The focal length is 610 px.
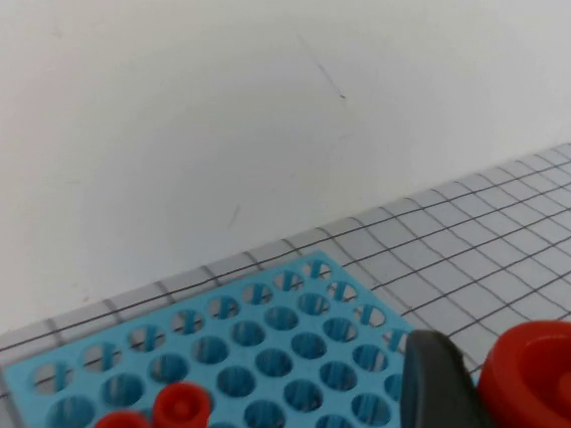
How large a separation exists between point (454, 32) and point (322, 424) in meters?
0.414

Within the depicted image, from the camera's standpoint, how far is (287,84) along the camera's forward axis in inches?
20.38

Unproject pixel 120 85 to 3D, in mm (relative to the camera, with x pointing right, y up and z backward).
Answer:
(-115, 89, -429)

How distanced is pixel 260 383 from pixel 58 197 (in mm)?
197

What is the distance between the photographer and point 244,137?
20.33 inches

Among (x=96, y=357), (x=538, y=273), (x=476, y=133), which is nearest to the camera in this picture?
(x=96, y=357)

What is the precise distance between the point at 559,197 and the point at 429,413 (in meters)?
0.775

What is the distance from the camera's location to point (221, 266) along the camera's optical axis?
55.4cm

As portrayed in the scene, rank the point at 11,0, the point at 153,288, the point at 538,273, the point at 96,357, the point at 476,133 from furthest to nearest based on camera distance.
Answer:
the point at 476,133 > the point at 538,273 > the point at 153,288 > the point at 96,357 > the point at 11,0

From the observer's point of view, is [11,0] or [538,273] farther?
[538,273]

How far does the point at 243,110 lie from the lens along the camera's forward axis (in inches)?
19.80

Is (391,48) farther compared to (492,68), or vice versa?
(492,68)

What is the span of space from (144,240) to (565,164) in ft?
2.108

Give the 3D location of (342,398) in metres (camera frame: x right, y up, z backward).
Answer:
(0.036, -0.118, -0.391)

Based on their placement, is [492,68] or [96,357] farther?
[492,68]

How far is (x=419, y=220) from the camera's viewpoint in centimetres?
68.3

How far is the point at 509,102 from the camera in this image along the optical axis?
734 mm

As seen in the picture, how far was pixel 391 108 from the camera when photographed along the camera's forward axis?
0.611 metres

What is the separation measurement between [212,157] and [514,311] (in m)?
0.308

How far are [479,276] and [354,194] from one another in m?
0.149

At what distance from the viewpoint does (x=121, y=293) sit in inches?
20.14

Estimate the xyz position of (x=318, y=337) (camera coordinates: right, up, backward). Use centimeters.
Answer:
(2.3, -8.8, -43.6)

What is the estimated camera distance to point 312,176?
1.935ft
